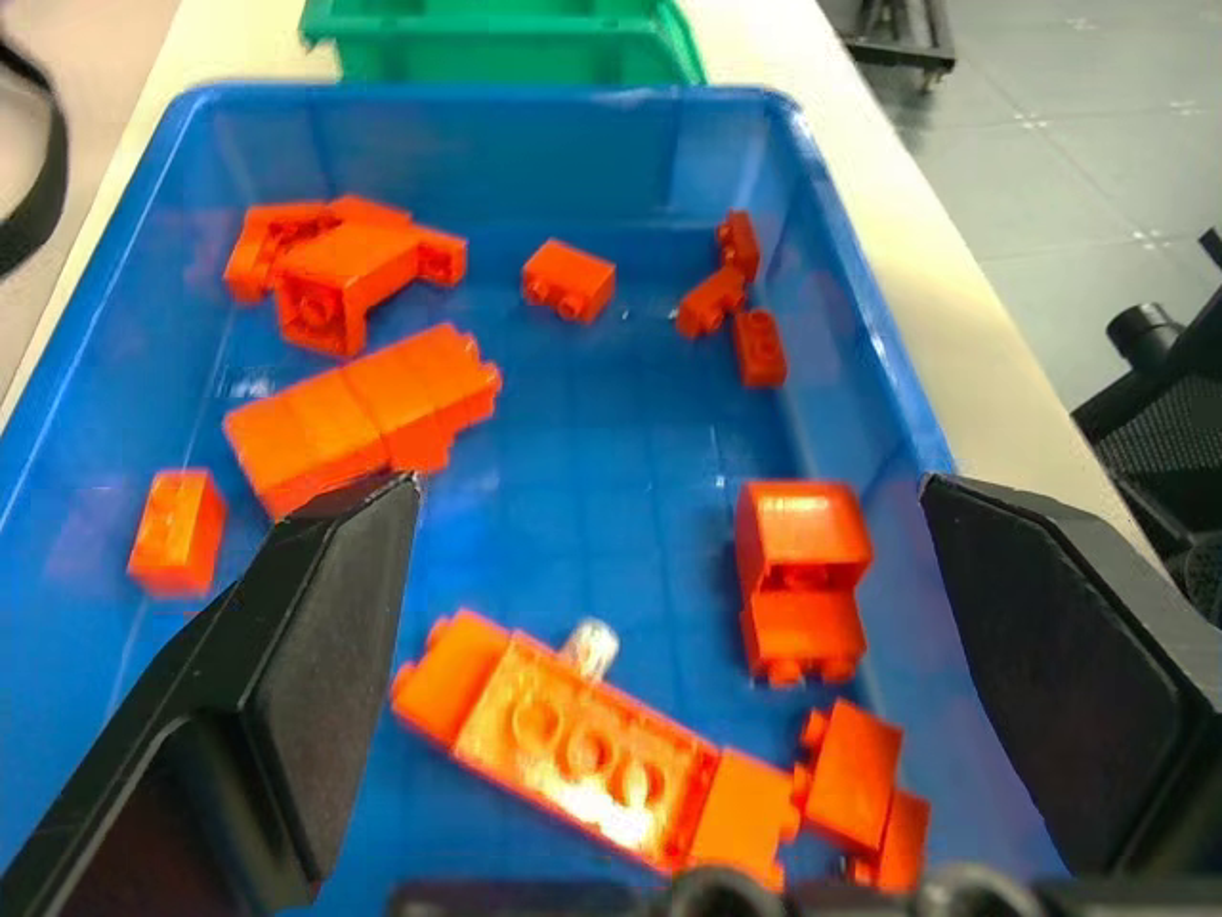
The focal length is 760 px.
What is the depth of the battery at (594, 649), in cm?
19.4
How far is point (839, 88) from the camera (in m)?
0.419
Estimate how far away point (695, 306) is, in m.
0.276
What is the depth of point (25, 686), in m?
0.162
